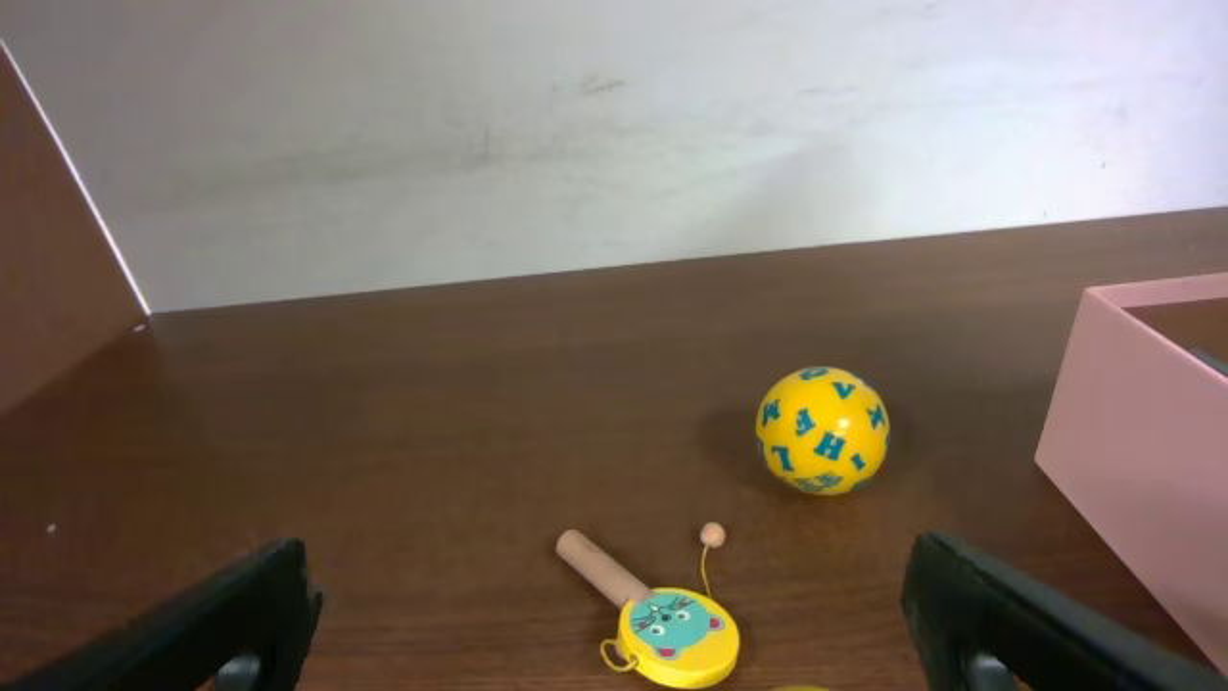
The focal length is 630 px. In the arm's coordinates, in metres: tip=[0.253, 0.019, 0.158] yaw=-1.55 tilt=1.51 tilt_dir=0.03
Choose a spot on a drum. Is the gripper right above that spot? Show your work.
Drum: pixel (670, 636)
Where the gripper would land: below the picture
Gap right in the picture ≈ 0.005 m
Gap up in the picture ≈ 0.093 m
Picture right, in the arm's axes = (cos(yaw), sin(yaw)) = (cos(-1.55), sin(-1.55)) = (0.021, -1.000)
Picture up, in the arm's axes = (-sin(yaw), cos(yaw)) = (1.000, 0.021)
Move = gap right × picture right + gap up × picture up = 0.005 × (0.021, -1.000) + 0.093 × (1.000, 0.021) = (0.093, -0.003) m
Goal = tip + move = (0.253, 0.019) + (0.093, -0.003) = (0.346, 0.016) m
Length of the move = √(0.093² + (-0.003)²) = 0.093 m
Lined up (within 0.02 m)? 0.093 ≥ 0.02, so no
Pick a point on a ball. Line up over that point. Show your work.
Ball: pixel (822, 430)
Where the gripper would land: below the picture
Gap right in the picture ≈ 0.086 m
Gap up in the picture ≈ 0.172 m
Picture right, in the arm's axes = (cos(yaw), sin(yaw)) = (cos(-1.55), sin(-1.55)) = (0.021, -1.000)
Picture up, in the arm's axes = (-sin(yaw), cos(yaw)) = (1.000, 0.021)
Move = gap right × picture right + gap up × picture up = 0.086 × (0.021, -1.000) + 0.172 × (1.000, 0.021) = (0.174, -0.082) m
Goal = tip + move = (0.253, 0.019) + (0.174, -0.082) = (0.427, -0.063) m
Length of the move = √(0.174² + (-0.082)²) = 0.192 m
Lined up before the move (within 0.02 m)? 0.192 ≥ 0.02, so no
